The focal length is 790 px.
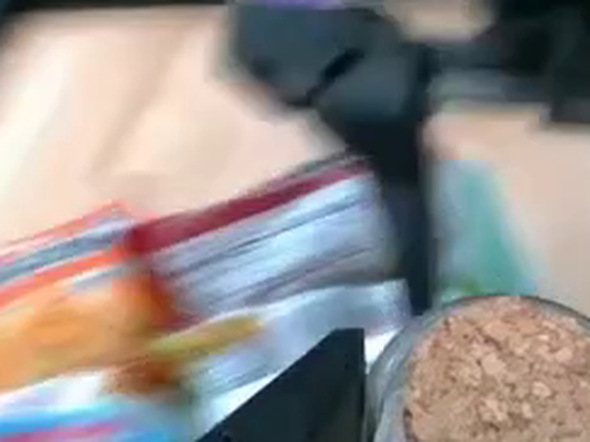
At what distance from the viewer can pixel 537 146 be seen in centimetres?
40.9

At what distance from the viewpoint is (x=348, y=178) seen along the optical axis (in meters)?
0.292

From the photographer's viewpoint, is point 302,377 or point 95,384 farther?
point 95,384

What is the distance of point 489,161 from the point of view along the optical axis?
1.341 feet

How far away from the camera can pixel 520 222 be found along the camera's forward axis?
0.380 metres

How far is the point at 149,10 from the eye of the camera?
1.834 ft

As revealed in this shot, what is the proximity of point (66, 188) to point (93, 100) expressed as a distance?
71mm

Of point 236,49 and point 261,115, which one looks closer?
point 236,49

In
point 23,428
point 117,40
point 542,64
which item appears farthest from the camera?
point 117,40

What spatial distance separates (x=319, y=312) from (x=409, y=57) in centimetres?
11.9

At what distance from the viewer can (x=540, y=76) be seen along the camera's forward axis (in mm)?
182

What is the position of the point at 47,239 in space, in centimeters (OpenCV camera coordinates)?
(-8.6, 0.6, 30.0)

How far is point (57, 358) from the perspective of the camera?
275mm

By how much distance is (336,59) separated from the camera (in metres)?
0.178

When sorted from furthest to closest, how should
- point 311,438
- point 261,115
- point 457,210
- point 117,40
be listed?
point 117,40 → point 261,115 → point 457,210 → point 311,438

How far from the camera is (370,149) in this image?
181 mm

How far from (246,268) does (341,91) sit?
0.117 metres

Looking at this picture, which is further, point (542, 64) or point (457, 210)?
point (457, 210)

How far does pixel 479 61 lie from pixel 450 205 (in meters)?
0.127

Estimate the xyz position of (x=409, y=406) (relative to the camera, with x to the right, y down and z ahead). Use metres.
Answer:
(0.012, 0.020, 0.084)

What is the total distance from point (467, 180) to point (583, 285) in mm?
86

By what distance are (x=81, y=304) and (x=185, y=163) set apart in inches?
7.17

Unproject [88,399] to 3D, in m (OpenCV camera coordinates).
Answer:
(-0.061, 0.054, 0.254)
